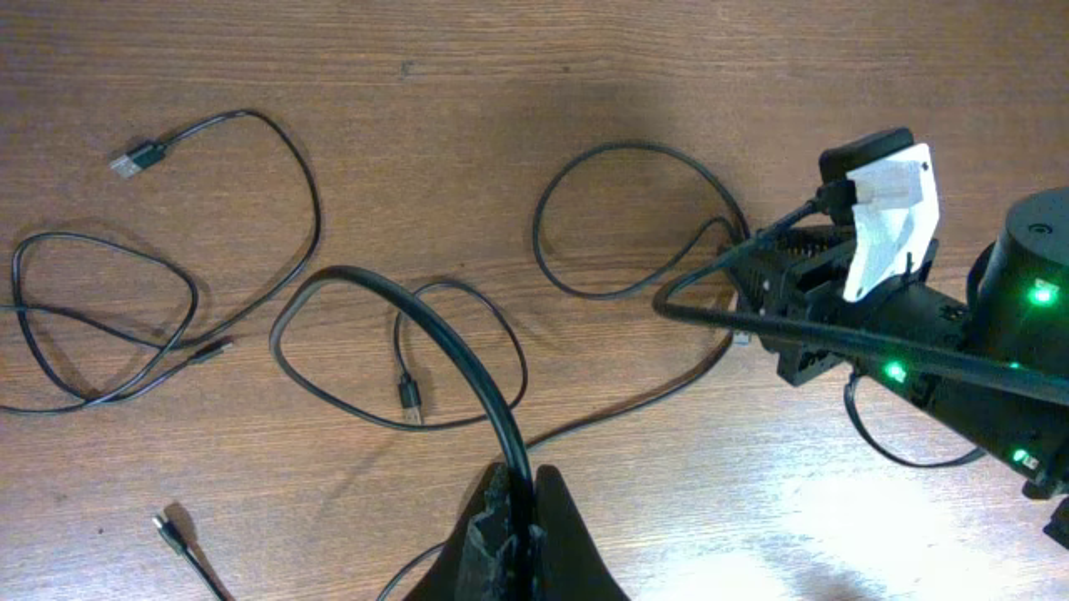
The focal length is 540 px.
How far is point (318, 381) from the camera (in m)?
0.355
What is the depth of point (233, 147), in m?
0.358
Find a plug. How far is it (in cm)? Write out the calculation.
Pixel: (146, 152)
Edges: (116, 172), (163, 144)
Size in pixels = √((163 - 116)² + (172 - 144)²) = 55 px
Real size ≈ 3.5 cm
Depth = focal length × real size / size in pixels = 540 × 3.5 / 55 = 34.4 cm
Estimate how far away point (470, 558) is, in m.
0.063
